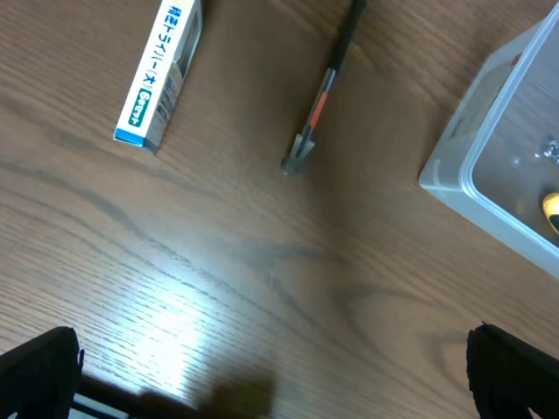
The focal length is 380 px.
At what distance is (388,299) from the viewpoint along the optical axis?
380 millimetres

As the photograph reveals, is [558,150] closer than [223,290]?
No

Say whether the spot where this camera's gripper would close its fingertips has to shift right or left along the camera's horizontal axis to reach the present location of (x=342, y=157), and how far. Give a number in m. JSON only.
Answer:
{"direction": "right", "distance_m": 0.062}

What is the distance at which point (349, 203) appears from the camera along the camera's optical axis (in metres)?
0.372

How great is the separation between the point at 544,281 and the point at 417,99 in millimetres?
241

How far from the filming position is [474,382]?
9.2 cm

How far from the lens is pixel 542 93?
1.294 ft

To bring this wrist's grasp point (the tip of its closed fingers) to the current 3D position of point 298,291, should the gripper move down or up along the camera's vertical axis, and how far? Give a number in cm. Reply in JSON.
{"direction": "down", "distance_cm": 4.6}

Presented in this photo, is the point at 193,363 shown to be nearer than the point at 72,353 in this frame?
No

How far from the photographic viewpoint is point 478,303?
15.47 inches

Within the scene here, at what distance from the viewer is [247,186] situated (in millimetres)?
359

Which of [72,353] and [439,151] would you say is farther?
[439,151]

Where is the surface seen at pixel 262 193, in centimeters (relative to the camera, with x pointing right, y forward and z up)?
(-1.6, 36.1, 1.5)

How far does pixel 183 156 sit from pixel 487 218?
28.0 centimetres

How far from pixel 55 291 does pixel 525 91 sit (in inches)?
19.87

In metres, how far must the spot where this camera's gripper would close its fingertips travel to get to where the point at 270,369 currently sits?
0.298

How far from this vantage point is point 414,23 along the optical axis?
0.375 metres

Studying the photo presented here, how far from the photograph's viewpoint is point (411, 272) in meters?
0.382

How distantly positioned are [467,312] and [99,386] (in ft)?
1.214

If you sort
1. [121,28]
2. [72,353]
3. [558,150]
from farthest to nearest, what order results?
1. [558,150]
2. [121,28]
3. [72,353]

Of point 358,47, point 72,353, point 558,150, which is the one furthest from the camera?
point 558,150

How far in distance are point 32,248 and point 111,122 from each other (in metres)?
0.132

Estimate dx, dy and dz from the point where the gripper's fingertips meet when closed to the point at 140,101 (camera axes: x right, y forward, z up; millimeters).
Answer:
(-99, 175, 111)

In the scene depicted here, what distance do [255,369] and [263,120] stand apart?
0.240 metres

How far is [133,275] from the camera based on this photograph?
0.348 meters

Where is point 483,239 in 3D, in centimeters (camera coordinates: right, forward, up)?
(21.4, 39.2, -3.1)

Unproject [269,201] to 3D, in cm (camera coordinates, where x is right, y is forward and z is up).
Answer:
(-0.9, 36.2, 0.7)
